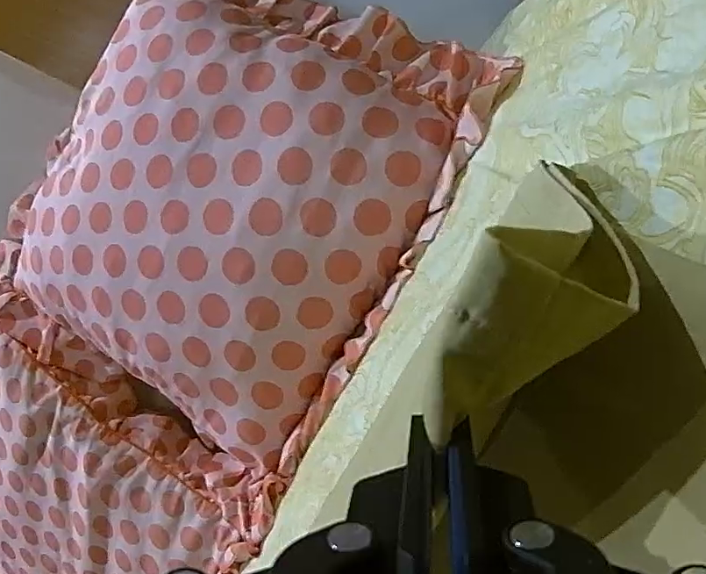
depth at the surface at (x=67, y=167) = 47 cm
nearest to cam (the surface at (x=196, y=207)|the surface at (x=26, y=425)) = the surface at (x=196, y=207)
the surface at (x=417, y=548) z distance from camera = 8 cm
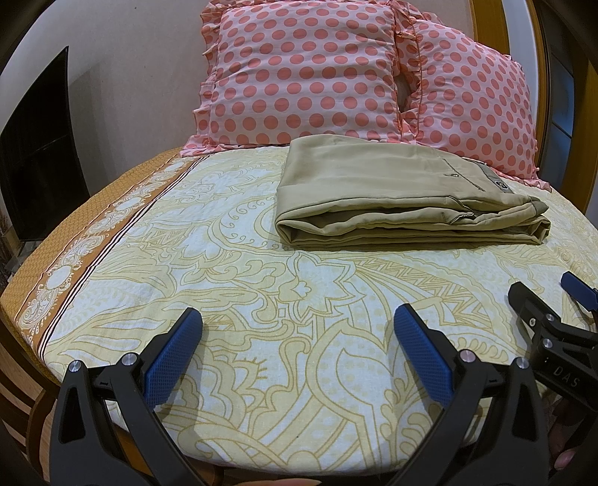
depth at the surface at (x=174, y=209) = 22 cm
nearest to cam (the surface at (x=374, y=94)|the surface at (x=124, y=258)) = the surface at (x=124, y=258)
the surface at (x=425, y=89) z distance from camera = 38 cm
